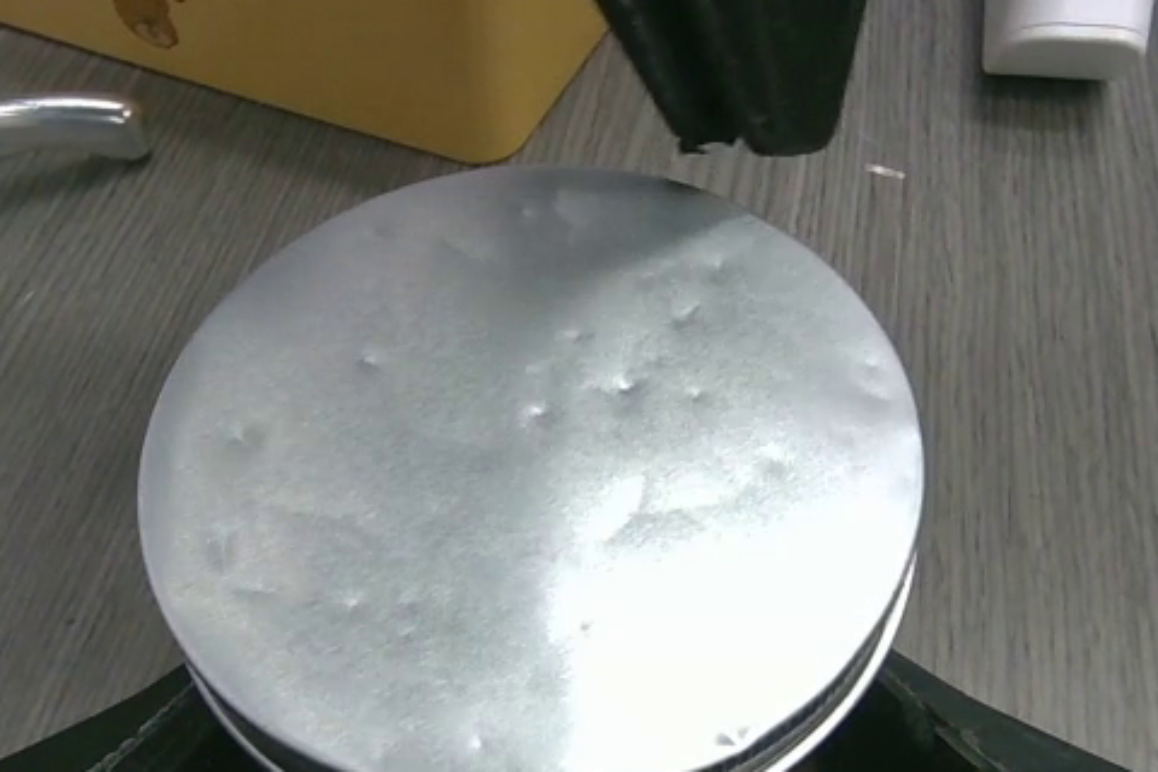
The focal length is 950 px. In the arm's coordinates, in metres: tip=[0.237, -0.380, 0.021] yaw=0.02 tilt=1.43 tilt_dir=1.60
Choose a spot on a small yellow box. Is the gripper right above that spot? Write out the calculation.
Small yellow box: at (293, 30)
Where the gripper would land: (564, 644)
Error right in the picture ≈ -0.059 m
Error up in the picture ≈ 0.141 m
Picture right, in the arm's axes = (cos(yaw), sin(yaw)) = (cos(0.02), sin(0.02)) = (1.000, 0.020)
Picture up, in the arm's axes = (-sin(yaw), cos(yaw)) = (-0.020, 1.000)
Move = error right × picture right + error up × picture up = -0.059 × (1.000, 0.020) + 0.141 × (-0.020, 1.000) = (-0.062, 0.140) m
New position = tip + move = (0.237, -0.380) + (-0.062, 0.140) = (0.175, -0.240) m
Distance to move = √((-0.062)² + 0.140²) = 0.153 m
Lined up (within 0.02 m)? 0.153 ≥ 0.02, so no
